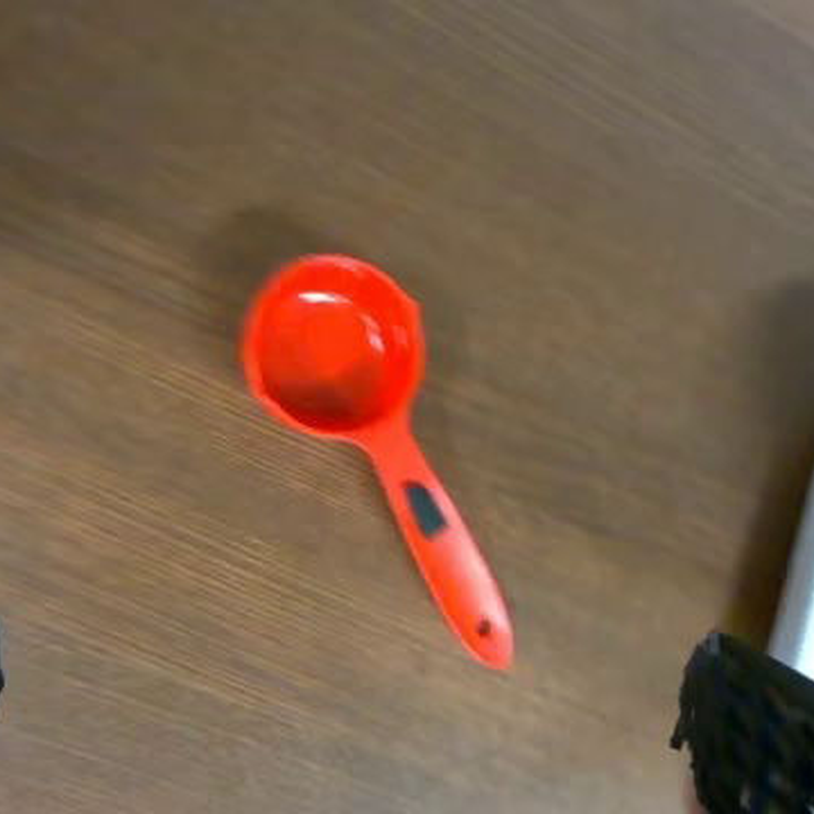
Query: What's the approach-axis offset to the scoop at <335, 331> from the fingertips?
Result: 17.1 cm
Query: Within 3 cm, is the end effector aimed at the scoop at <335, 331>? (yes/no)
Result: Yes
